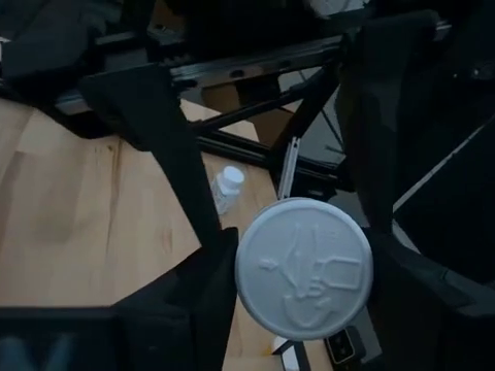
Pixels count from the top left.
The gripper is over the white bottle seen at (229, 179) and must go to the cap seen at (304, 254). Which way across the image should it move, left or right? right
Would a student be correct in claiming the camera is closer to the cap seen at (304, 254) than to the white bottle seen at (229, 179)? yes
To separate the cap seen at (304, 254) from the white bottle seen at (229, 179) by inserting the gripper between them, on which side of the white bottle seen at (229, 179) does it enter in the image, left or right? right
If you set aside whichever of the cap seen at (304, 254) and the white bottle seen at (229, 179) is farther from the camera, is the white bottle seen at (229, 179) what remains? no
